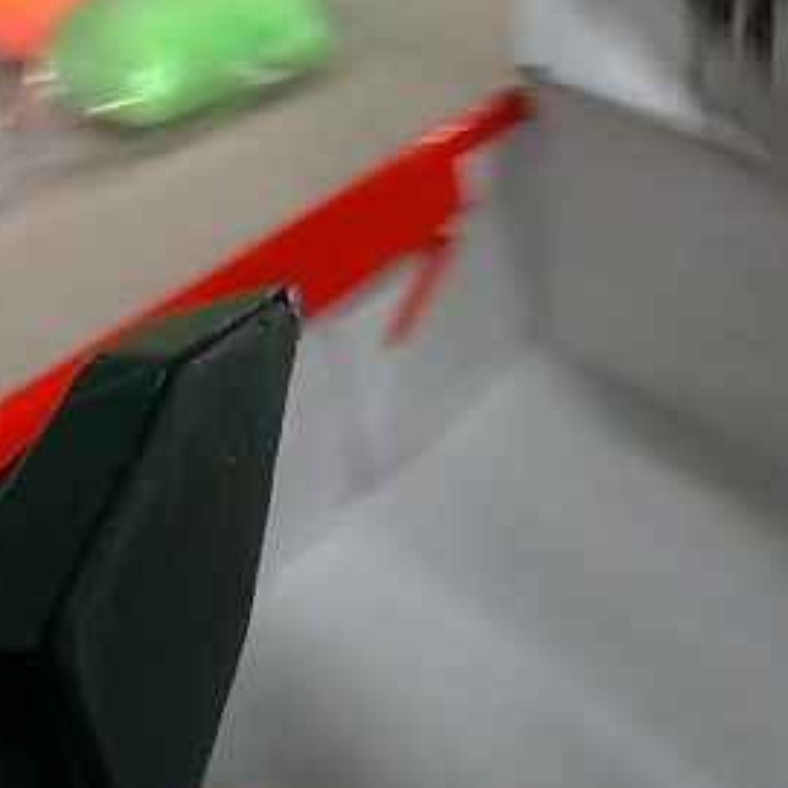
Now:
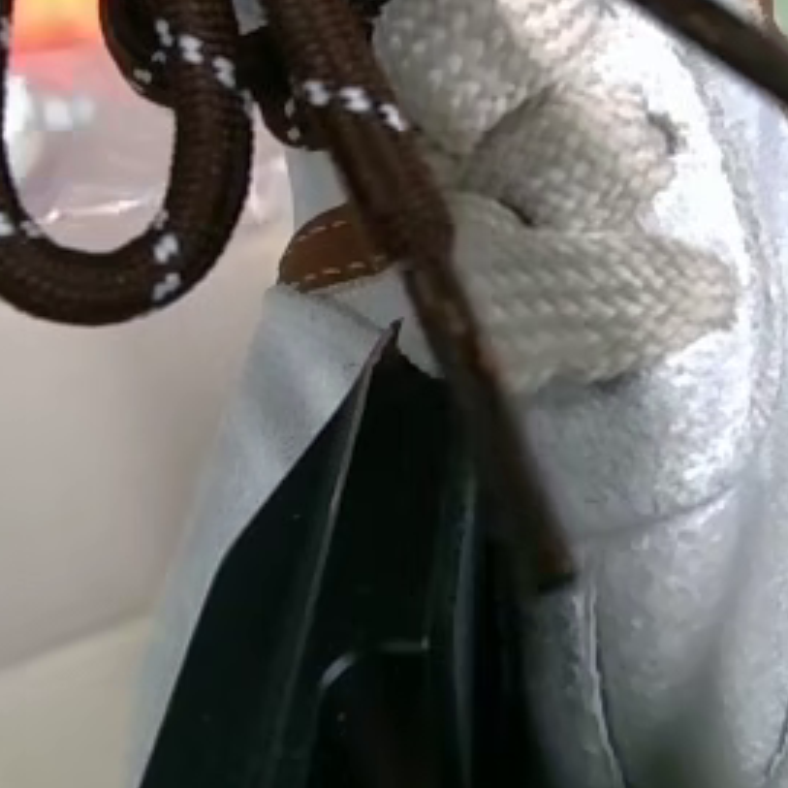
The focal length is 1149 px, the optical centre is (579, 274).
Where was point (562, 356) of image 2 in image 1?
out of view
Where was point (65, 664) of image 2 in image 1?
out of view
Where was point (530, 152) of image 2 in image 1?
out of view
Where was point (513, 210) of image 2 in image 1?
out of view
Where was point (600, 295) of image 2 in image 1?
out of view
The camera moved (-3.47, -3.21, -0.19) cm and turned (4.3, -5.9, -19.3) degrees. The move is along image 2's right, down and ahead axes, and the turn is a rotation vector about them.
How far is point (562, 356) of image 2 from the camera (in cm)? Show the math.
Match in image 1: out of view, so can't triangulate
Depth ≈ 6.3 cm
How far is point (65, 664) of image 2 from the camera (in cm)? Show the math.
Match in image 1: out of view, so can't triangulate
Depth ≈ 24.7 cm
